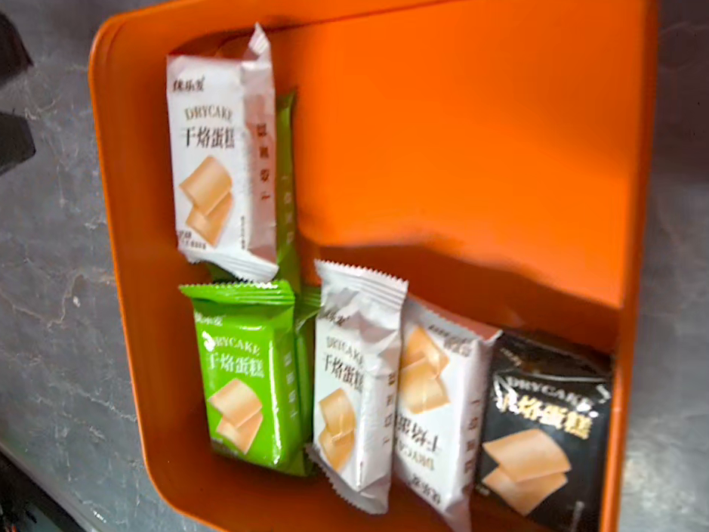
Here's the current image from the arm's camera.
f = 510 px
Which way across the photo must the bright green packet at (x=243, y=313) be dragged so that it reaches the black cookie packet at (x=550, y=379)? Pick right or left.
A) right
B) left
A
Which horizontal direction should the white packet at (x=218, y=93) be moved so that it is in the centre of the image, not off to one side?
A) right
B) left
A
To get the box at (x=464, y=52) over to the white packet at (x=218, y=93), would it have to go right or left in the image?
A) right
B) left
B
The box at (x=464, y=52) stays where it is. Does the black cookie packet at (x=550, y=379) need to move up or down in the image to get there?
A) up
B) down
A
To bring the black cookie packet at (x=550, y=379) over to the white packet at (x=218, y=93), does the robot need to move it down or up in the image?
A) down
B) up
B
Direction in the image for moving the white packet at (x=218, y=93) to the bright green packet at (x=243, y=313)? Pick up or down.
A) down
B) up
A
